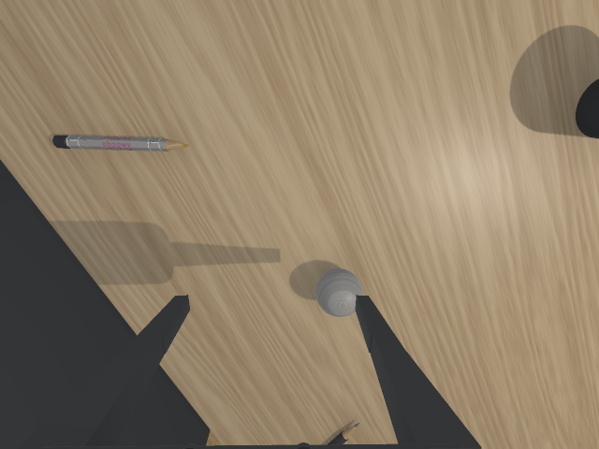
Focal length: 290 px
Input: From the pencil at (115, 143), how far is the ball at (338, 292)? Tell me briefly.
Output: approx 20.0 centimeters
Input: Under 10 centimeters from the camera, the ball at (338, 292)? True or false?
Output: False
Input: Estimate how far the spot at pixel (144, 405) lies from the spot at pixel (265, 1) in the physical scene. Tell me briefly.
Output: roughly 76.3 centimeters
